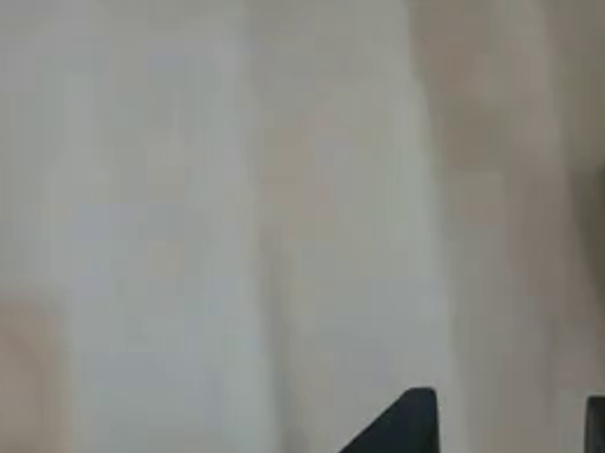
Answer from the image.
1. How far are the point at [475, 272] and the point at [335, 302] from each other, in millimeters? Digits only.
39
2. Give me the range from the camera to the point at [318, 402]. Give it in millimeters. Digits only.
178
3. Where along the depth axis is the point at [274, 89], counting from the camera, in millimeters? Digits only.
201
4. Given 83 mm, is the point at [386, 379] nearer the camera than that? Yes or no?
No.
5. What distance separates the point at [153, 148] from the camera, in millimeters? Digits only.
190
